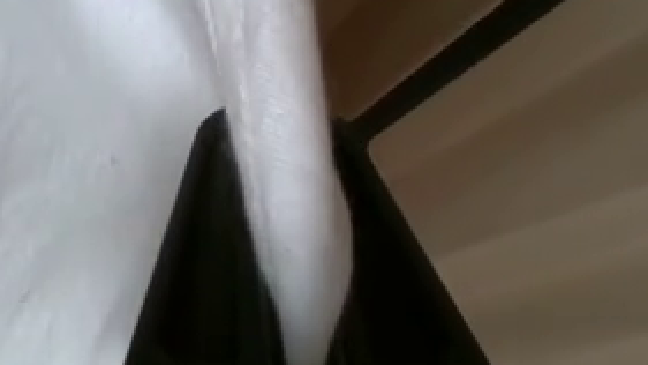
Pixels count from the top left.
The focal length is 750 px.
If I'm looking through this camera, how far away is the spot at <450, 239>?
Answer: 0.99 meters
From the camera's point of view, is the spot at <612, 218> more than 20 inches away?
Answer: Yep
